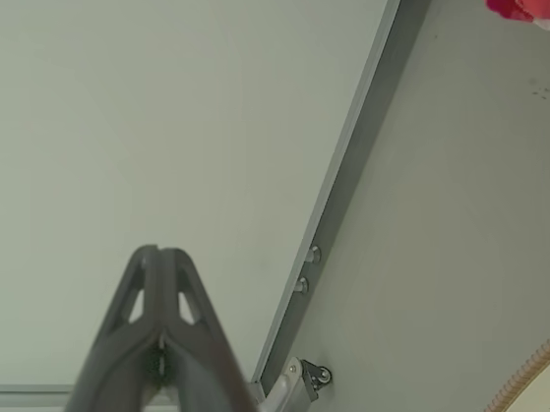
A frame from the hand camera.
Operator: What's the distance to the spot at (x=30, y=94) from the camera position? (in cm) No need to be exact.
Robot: Roughly 71 cm.
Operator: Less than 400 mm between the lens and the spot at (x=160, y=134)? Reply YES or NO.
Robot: NO
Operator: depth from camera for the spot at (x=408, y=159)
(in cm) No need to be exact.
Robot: The camera is 89 cm from the spot at (x=408, y=159).
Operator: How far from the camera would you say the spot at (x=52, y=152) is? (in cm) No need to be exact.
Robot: It's roughly 77 cm from the lens.
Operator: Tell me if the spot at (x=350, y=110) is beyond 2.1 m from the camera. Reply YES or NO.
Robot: NO
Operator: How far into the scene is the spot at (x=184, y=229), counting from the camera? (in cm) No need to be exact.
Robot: Its depth is about 92 cm.
